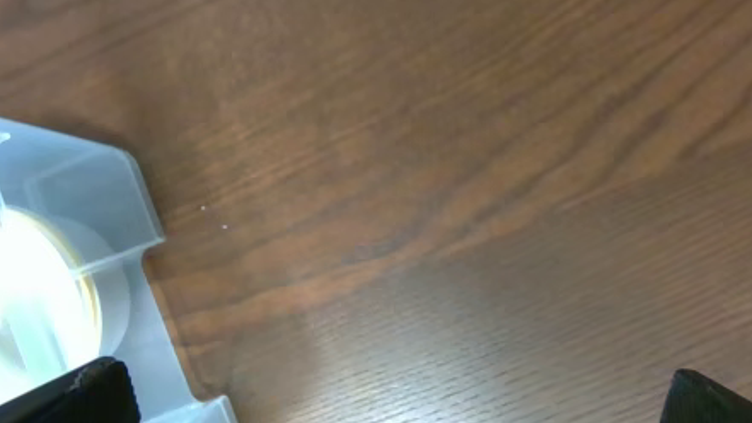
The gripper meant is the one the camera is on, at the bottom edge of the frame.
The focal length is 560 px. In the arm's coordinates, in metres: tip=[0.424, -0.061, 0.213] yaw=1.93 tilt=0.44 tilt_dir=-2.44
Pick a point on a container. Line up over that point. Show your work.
Container: pixel (26, 168)
Where the gripper would land: (452, 264)
Error right in the image ≈ -0.206 m
Error up in the image ≈ 0.052 m
Image right, in the arm's axes = (cos(yaw), sin(yaw)) = (cos(1.93), sin(1.93)) = (-0.352, 0.936)
Image up, in the arm's axes = (-sin(yaw), cos(yaw)) = (-0.936, -0.352)
Move = error right × image right + error up × image up = -0.206 × (-0.352, 0.936) + 0.052 × (-0.936, -0.352) = (0.024, -0.211) m
Target = tip + move = (0.424, -0.061) + (0.024, -0.211) = (0.448, -0.272) m
Length of the move = √(0.024² + (-0.211)²) = 0.212 m
Lined up before the move (within 0.02 m)? 0.212 ≥ 0.02, so no
